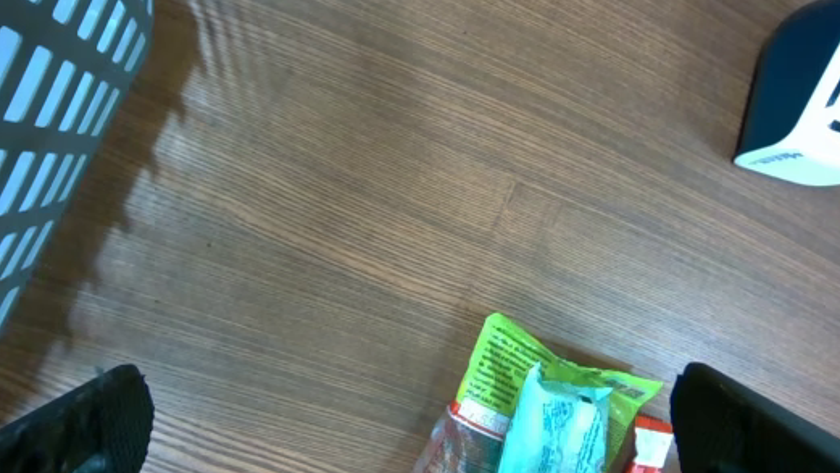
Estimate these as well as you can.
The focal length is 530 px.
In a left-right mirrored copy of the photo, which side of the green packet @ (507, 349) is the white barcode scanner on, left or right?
left
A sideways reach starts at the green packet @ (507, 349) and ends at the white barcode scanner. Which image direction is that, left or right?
right
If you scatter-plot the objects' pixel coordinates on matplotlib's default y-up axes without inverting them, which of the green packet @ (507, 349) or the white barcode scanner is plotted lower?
the white barcode scanner
